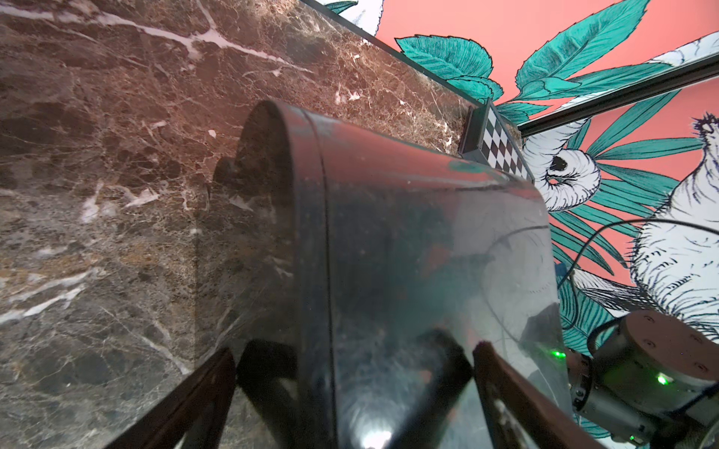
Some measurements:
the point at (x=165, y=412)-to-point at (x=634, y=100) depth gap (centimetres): 51.3
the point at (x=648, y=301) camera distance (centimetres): 56.7
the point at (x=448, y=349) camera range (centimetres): 9.1
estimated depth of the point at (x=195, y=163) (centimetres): 21.0
